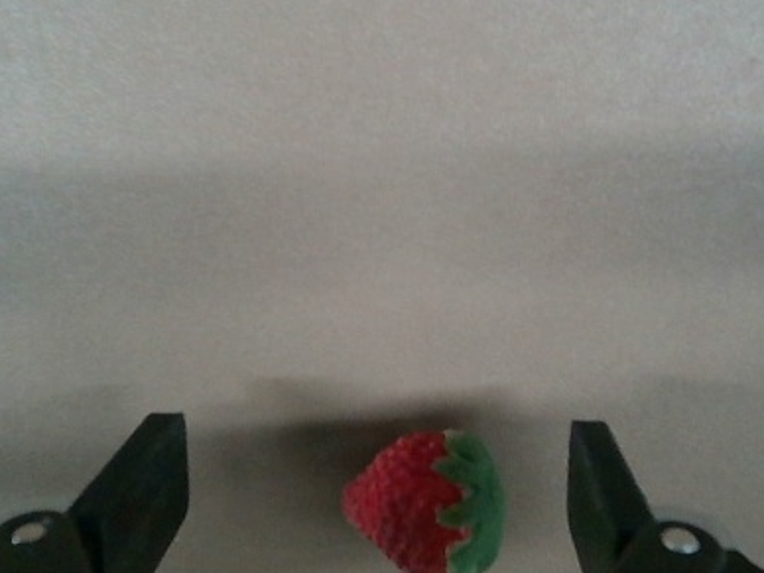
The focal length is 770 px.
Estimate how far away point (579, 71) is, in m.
0.173
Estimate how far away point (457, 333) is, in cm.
17.6
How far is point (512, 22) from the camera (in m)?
0.171
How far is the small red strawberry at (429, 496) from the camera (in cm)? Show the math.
Physical span ≈ 3.1 cm
Opposite edges: (384, 451), (492, 559)
Span in pixels = sqrt((492 - 384)^2 + (559 - 451)^2) = 153 px
Depth = focal length * physical span / span in pixels = 770 * 3.1 / 153 = 15.6 cm
